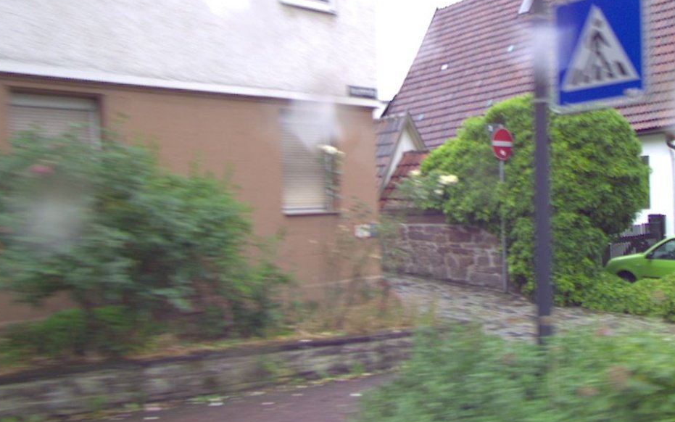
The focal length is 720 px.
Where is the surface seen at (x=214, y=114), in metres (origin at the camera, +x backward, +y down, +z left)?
(-8.79, -1.09, 1.44)

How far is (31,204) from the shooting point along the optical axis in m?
5.75

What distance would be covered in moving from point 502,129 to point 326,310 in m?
6.83

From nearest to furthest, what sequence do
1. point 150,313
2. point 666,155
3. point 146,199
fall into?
point 146,199
point 150,313
point 666,155

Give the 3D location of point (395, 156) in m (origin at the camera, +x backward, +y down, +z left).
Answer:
(-17.72, -1.27, -1.45)

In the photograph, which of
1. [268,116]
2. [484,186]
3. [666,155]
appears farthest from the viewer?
[666,155]

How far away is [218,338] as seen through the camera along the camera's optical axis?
7.45m

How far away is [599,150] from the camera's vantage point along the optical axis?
504 inches

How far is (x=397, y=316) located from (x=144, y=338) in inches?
113

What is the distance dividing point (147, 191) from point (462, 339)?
4.03 m

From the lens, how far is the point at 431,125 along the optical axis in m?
25.5

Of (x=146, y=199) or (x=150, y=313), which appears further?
(x=150, y=313)

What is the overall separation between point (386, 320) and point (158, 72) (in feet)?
12.2

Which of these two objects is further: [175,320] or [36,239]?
[175,320]

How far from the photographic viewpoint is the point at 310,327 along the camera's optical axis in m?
7.87

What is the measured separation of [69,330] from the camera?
6684mm

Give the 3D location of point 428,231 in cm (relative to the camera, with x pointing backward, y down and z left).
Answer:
(-1568, 43, -202)

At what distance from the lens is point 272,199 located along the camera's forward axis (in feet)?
30.3

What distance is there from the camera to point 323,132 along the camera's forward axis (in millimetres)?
10015

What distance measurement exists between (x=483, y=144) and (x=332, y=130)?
5.21m

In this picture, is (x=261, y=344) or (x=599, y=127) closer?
(x=261, y=344)

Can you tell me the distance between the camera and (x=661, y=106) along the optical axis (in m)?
17.8

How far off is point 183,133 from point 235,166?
2.44 feet
